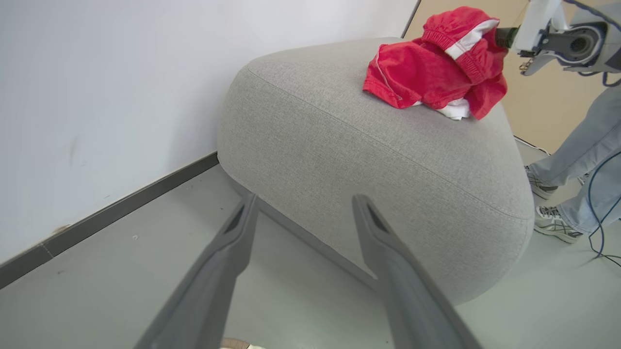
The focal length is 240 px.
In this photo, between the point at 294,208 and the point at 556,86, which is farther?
the point at 556,86

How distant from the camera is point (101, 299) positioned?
0.364 m

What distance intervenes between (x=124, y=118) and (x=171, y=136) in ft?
0.351

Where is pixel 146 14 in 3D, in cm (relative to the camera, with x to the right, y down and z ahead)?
(-23.3, -21.7, 32.2)

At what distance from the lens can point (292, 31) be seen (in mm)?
615

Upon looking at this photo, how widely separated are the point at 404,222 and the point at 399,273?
290mm

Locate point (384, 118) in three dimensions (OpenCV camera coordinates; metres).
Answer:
(0.105, -0.071, 0.348)

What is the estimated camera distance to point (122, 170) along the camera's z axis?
0.431 m

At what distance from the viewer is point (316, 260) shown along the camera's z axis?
52.8cm

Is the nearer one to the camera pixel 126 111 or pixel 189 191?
pixel 126 111

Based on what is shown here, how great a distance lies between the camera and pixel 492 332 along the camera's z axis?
1.684 feet

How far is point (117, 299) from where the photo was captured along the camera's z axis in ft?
1.219

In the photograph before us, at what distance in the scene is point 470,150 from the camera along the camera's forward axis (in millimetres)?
335

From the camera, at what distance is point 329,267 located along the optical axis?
0.524m

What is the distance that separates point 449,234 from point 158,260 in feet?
1.608

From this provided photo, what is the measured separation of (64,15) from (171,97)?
19.2 centimetres

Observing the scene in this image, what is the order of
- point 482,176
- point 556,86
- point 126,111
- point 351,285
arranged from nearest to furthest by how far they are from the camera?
point 482,176 < point 126,111 < point 351,285 < point 556,86
